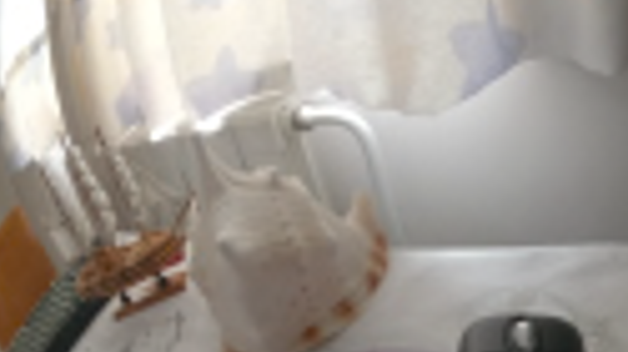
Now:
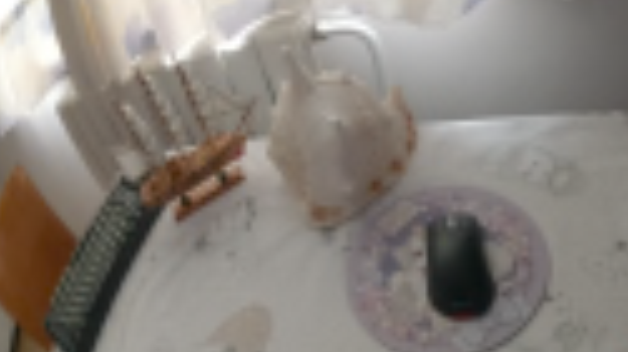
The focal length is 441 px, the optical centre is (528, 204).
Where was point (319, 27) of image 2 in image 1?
[302, 114]
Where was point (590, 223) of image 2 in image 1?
out of view
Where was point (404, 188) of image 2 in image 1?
[348, 343]
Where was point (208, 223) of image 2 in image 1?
[138, 332]
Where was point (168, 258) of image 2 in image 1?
out of view
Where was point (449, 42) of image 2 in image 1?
[466, 142]
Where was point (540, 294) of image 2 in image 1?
out of view
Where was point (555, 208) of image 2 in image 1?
out of view
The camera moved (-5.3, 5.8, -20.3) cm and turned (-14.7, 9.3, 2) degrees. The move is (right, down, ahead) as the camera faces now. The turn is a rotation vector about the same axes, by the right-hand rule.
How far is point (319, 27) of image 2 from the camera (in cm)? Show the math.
Same point in image 1: (302, 114)
Lens distortion: too large to triangulate
Depth ≈ 67.0 cm
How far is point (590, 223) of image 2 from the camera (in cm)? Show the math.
Same point in image 1: out of view, so can't triangulate
Depth ≈ 51.6 cm
